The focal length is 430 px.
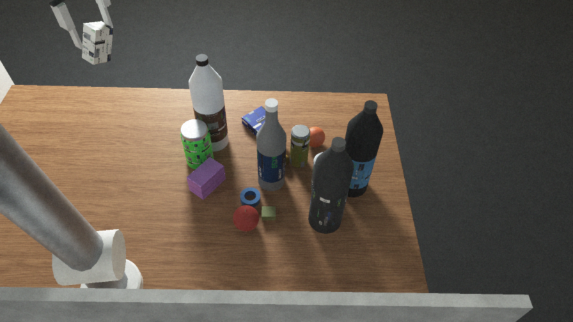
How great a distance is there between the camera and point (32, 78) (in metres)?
2.50

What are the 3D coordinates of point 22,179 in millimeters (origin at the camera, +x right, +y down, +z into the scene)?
(-348, 25, 571)

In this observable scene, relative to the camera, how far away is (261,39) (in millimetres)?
2798

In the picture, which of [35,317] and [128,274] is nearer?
[35,317]

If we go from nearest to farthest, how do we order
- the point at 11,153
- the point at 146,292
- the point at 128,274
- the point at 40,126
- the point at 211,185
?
the point at 11,153 → the point at 146,292 → the point at 128,274 → the point at 211,185 → the point at 40,126

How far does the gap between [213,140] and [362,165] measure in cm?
44.3

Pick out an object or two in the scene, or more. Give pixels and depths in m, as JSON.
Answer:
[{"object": "bottle", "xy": [330, 187], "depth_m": 0.973}, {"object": "can", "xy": [299, 145], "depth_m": 1.188}, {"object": "jar", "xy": [196, 142], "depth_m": 1.162}]

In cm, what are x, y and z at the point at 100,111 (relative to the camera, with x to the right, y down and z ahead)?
(-59.7, -15.9, 139.1)

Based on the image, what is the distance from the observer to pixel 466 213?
2.00 metres

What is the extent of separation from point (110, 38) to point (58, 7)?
0.16 m

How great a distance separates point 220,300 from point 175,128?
82.4 centimetres

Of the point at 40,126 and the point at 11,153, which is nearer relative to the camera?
the point at 11,153

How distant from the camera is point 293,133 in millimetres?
1171

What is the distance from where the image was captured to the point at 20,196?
0.58m

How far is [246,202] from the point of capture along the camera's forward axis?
116.3 centimetres

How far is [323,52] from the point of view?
2.74 meters

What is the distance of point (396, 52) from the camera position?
2753 mm

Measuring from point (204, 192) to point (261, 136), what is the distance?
0.24 metres
